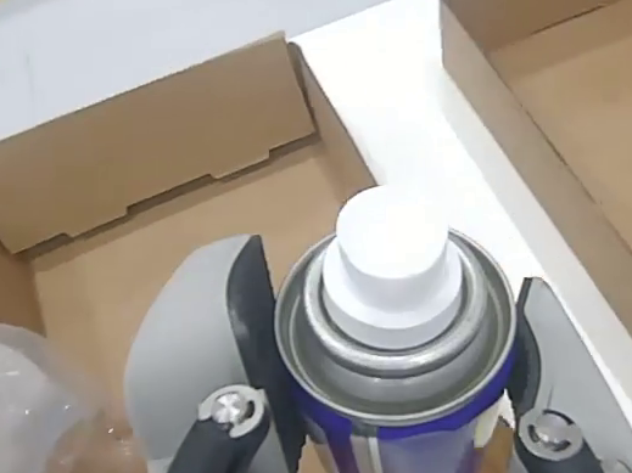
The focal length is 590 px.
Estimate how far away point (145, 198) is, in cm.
37.4
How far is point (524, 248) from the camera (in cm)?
34.2
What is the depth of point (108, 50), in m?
1.637
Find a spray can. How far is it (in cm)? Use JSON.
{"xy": [397, 314], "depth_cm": 9.4}
